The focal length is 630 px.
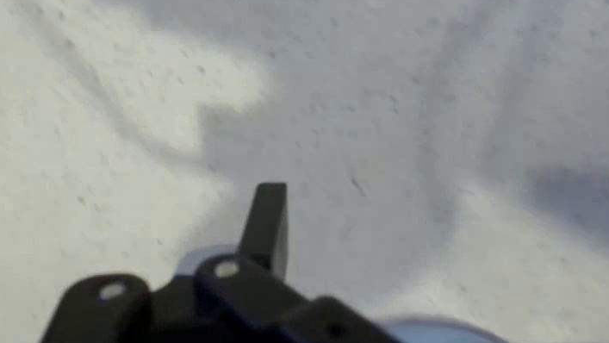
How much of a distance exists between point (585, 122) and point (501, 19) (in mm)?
67

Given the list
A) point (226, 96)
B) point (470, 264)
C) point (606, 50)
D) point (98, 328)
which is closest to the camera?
point (98, 328)

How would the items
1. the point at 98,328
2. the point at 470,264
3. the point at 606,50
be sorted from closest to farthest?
the point at 98,328, the point at 606,50, the point at 470,264

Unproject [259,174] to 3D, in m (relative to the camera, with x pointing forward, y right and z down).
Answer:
(0.331, -0.023, 0.001)

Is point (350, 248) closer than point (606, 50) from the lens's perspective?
No

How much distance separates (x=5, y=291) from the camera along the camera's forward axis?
0.402m

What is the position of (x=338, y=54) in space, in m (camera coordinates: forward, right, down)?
(0.290, 0.016, -0.054)

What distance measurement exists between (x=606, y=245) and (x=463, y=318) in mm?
91

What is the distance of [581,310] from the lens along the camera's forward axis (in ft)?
1.172

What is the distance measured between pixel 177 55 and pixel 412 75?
4.36 inches

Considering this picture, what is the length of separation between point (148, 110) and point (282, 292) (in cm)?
22.7

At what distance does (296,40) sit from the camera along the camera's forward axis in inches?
11.34

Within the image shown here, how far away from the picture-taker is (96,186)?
0.348 m

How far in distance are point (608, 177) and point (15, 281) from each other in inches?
13.50

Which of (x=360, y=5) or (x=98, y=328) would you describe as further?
(x=360, y=5)

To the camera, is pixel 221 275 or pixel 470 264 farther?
pixel 470 264

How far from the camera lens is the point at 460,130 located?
0.996 feet

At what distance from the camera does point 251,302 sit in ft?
0.352

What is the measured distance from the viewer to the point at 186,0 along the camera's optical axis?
0.284 metres

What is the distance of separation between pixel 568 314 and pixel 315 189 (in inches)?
6.49

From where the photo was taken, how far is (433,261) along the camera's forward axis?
13.77 inches

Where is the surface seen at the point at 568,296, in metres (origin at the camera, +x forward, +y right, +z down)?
(0.353, 0.148, 0.070)

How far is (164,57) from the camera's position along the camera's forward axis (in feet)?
0.987
